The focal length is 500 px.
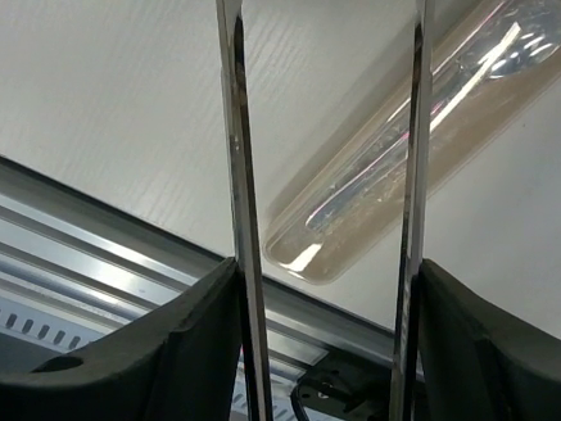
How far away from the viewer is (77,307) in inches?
14.16

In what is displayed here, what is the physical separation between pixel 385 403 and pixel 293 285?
14.6 cm

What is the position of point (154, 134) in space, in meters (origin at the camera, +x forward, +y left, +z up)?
(0.267, 0.064, 0.040)

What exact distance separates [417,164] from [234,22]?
113 millimetres

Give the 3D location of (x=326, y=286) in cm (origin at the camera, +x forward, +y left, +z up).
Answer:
(33.5, -3.1, -5.1)

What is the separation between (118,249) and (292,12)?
183 mm

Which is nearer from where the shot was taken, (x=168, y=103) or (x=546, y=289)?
(x=168, y=103)

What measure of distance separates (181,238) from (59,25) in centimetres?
13.4

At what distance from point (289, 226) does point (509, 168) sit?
0.127m

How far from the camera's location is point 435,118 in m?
0.234

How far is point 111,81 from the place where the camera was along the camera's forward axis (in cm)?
25.0

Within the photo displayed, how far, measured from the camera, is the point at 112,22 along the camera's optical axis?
23.1 cm

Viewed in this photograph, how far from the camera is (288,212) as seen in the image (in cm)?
28.6

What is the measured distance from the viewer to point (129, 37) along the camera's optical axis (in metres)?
0.235

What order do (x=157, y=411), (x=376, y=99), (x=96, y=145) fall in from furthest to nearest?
(x=96, y=145) > (x=376, y=99) > (x=157, y=411)

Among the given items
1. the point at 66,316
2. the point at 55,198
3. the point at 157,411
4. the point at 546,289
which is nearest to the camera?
the point at 157,411

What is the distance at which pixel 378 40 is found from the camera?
0.227m

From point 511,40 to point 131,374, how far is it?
199mm

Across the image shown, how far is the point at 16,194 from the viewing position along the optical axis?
299 millimetres

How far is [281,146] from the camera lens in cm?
26.7

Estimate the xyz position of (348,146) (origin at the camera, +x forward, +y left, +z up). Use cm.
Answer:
(25.8, -3.5, 3.3)

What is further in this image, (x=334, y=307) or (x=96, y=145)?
(x=334, y=307)

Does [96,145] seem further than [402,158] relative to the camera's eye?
Yes
